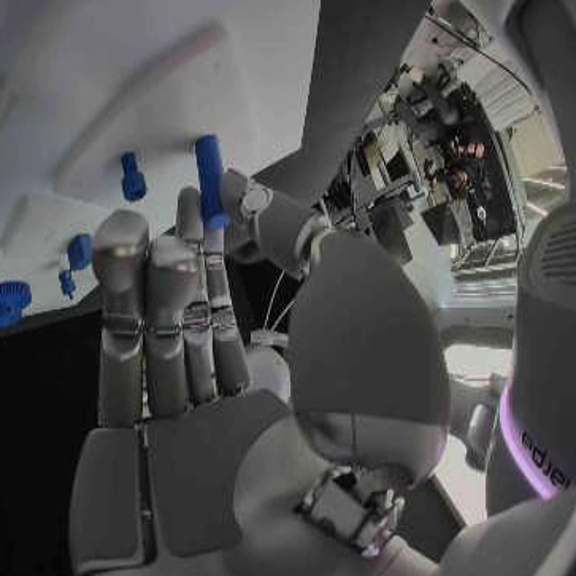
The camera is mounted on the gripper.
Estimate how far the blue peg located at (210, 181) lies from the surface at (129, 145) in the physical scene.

4.9 centimeters

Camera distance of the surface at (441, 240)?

268.9 centimeters

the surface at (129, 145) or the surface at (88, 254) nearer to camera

The surface at (129, 145)

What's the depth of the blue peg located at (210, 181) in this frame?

11.0 centimeters

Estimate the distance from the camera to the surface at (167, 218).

19.5 centimeters

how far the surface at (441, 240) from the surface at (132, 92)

354.7 centimeters

